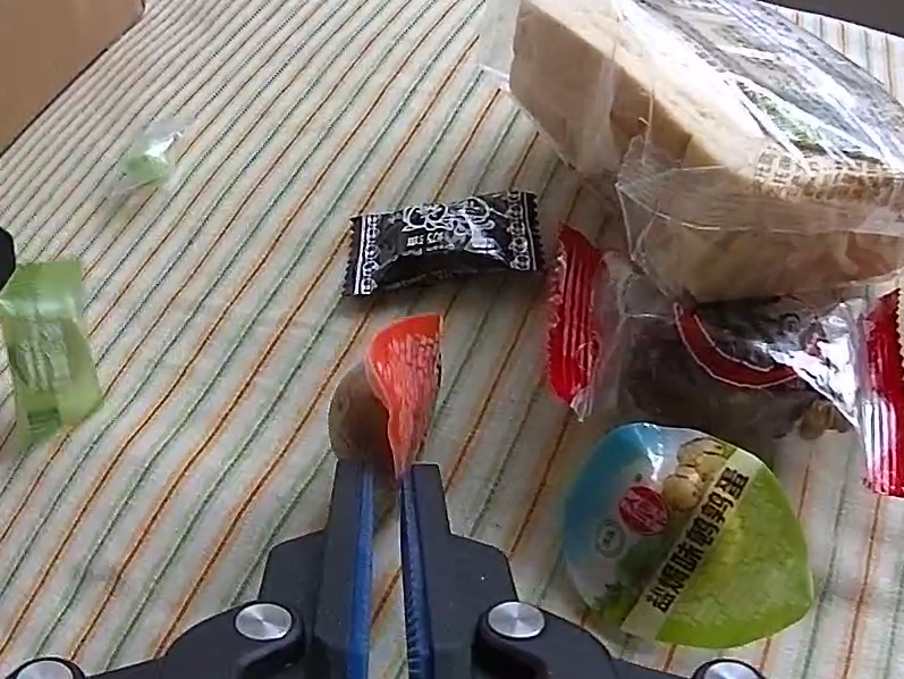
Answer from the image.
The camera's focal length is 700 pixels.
Which direction, right or left, would a robot push the black candy packet to get it to the red-edged snack bag at <734, 370>?
right
The red-edged snack bag at <734, 370> stays put; to reach it, must the black candy packet move farther from the camera or closer to it?
closer
With the black candy packet as the fixed target, is the red-edged snack bag at <734, 370> moved down or up in the image?
up
